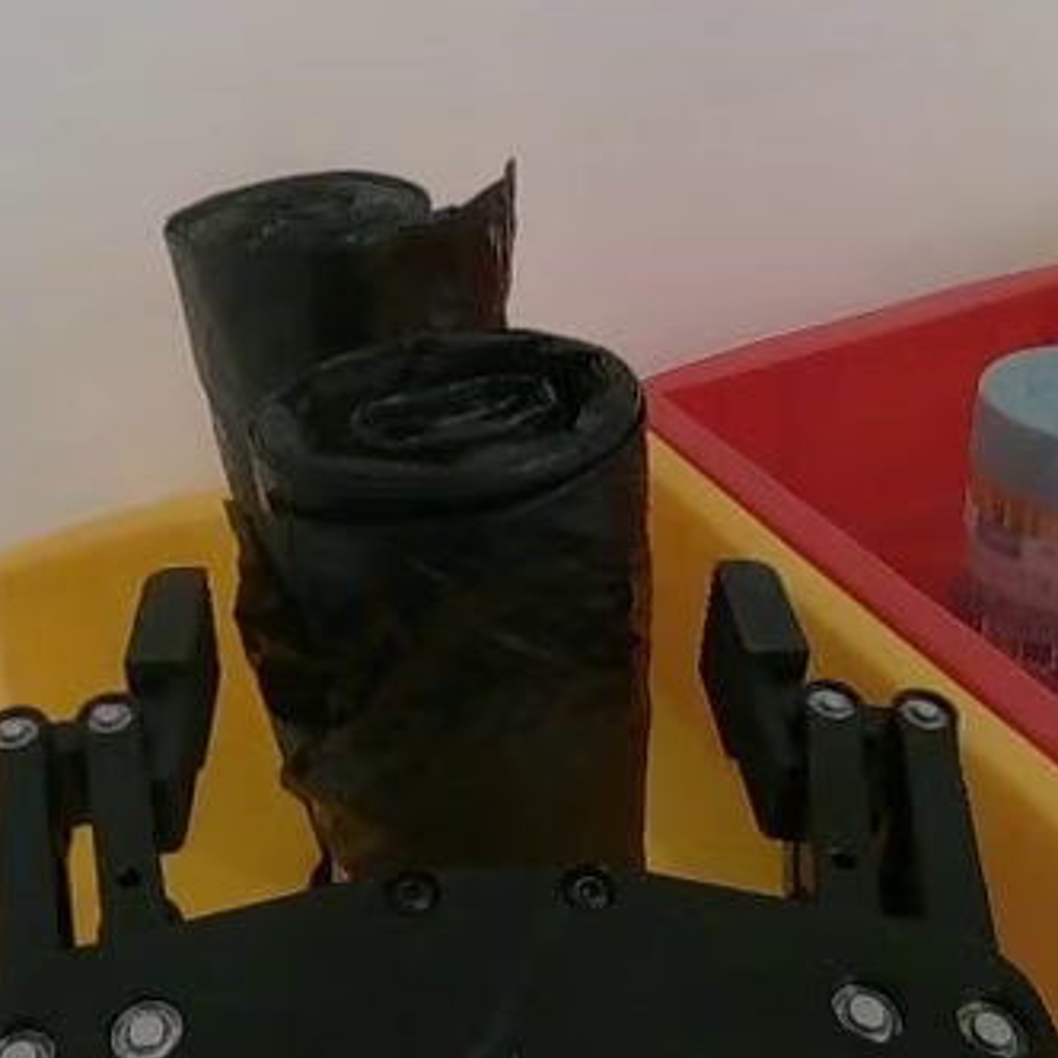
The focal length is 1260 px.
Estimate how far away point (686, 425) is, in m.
0.325
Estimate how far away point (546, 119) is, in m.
0.347
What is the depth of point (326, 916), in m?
0.112
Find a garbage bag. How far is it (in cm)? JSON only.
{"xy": [444, 521], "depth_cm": 13.5}
